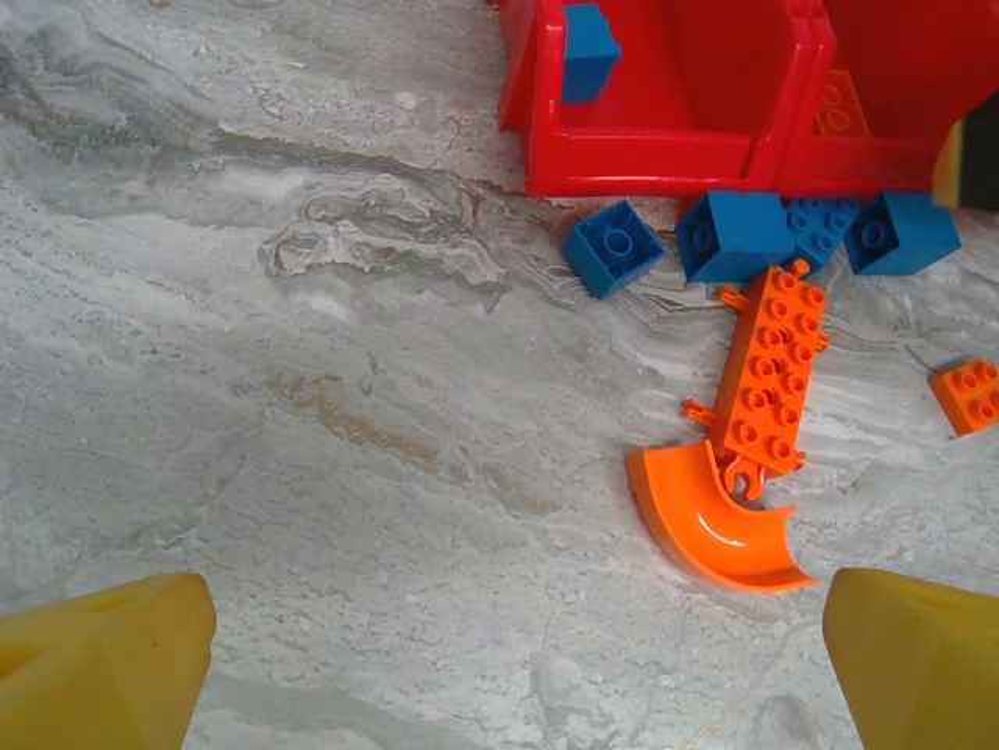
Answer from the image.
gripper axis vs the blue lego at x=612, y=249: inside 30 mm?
no
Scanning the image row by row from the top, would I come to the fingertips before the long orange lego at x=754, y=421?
no
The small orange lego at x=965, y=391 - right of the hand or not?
yes
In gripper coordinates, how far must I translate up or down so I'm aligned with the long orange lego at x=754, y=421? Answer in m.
down 0.058 m
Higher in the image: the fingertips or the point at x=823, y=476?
the point at x=823, y=476
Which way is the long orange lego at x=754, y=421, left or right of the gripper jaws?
right
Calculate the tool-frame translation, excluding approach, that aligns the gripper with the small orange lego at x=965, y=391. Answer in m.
right 0.225 m, then down 0.065 m
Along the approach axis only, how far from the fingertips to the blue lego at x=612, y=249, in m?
approximately 0.209 m
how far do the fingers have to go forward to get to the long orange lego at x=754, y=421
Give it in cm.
approximately 16.0 cm
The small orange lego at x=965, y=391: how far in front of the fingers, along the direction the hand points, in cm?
approximately 20.3 cm
